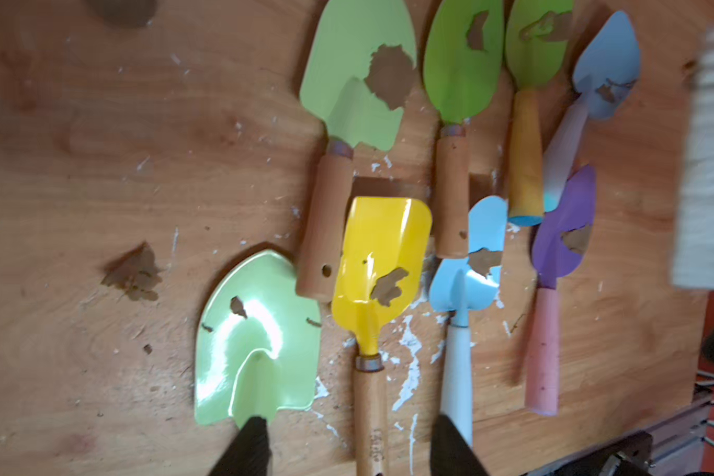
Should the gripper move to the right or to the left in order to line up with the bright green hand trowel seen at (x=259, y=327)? left
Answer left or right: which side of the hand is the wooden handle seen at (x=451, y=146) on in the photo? right
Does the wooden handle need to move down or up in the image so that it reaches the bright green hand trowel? down
